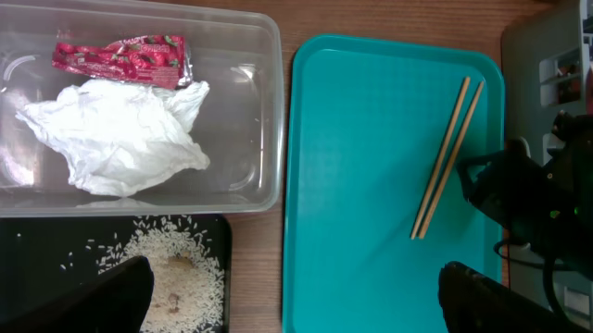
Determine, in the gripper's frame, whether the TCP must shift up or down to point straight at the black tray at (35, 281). down
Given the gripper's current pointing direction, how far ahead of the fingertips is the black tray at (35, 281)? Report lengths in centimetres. 17 centimetres
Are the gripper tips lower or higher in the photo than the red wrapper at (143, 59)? lower
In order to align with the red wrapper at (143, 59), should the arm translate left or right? left
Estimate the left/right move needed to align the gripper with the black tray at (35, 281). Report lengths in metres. left: 0.29 metres
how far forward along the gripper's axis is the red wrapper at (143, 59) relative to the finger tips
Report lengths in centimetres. 27 centimetres
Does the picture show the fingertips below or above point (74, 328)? above
